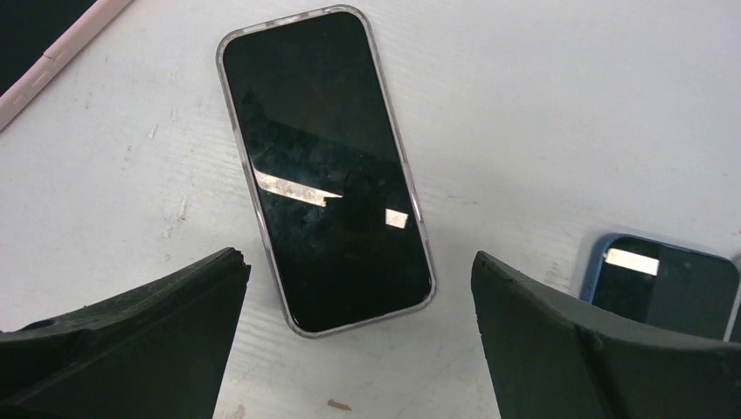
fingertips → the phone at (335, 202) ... 4.3 centimeters
